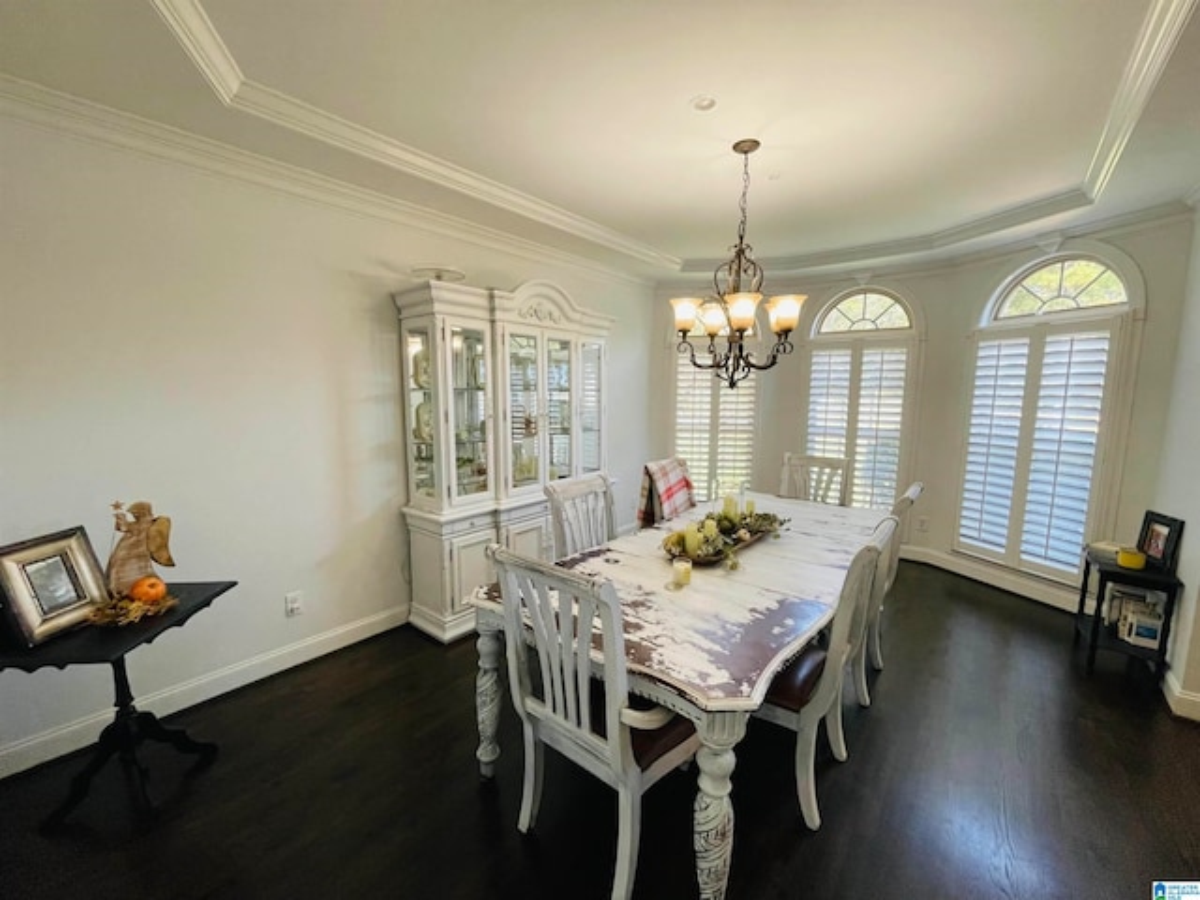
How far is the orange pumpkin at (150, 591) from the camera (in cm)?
194.9
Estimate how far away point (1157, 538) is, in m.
2.785
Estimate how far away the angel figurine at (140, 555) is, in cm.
206.1
